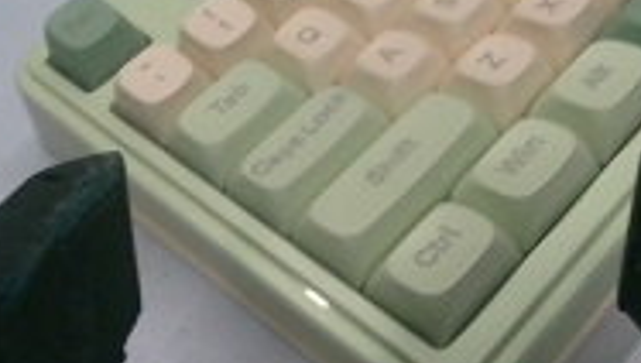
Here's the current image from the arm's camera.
the spot at pixel (166, 70) depth value (centimetres) ... 16.1
camera-to-Ctrl key located at (440, 261) distance (centimetres) ... 12.1
real distance the Ctrl key located at (440, 261) to the spot at pixel (385, 90) (centimetres) ... 4.3
Euclidean the spot at pixel (371, 327)–the spot at pixel (419, 152) (centimetres) ... 3.4
sensor-to-spot at pixel (59, 70) distance (centimetres) ... 17.8
